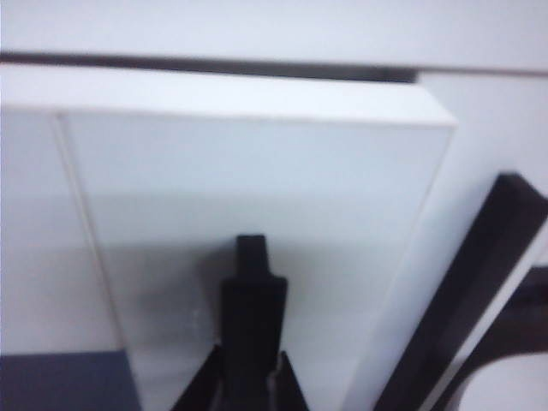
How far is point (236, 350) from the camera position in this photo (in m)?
0.081

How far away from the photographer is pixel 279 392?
0.254 ft

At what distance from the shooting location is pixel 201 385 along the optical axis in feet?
0.262

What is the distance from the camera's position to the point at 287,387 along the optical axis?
0.257 feet

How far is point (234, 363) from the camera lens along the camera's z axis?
0.270 ft
